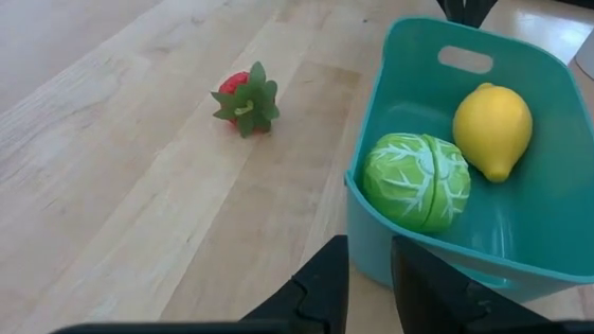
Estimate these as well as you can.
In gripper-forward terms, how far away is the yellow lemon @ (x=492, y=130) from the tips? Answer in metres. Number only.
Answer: 0.091
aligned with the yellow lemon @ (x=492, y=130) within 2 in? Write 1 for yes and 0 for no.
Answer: 0
